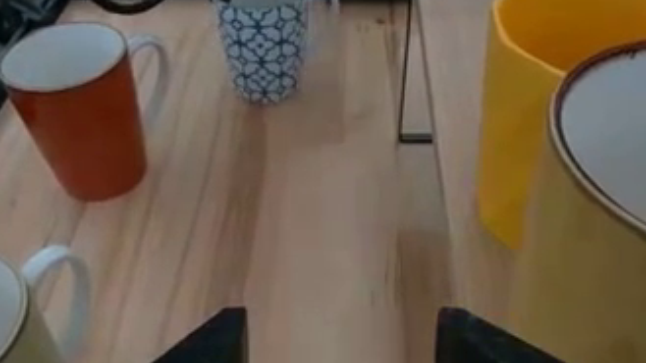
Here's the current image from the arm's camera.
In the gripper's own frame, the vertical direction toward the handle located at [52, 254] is down.
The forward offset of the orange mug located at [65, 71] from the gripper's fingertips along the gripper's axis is 14.8 inches.
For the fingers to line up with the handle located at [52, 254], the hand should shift 5.9 inches to the left.
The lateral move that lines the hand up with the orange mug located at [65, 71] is 7.0 inches to the left.
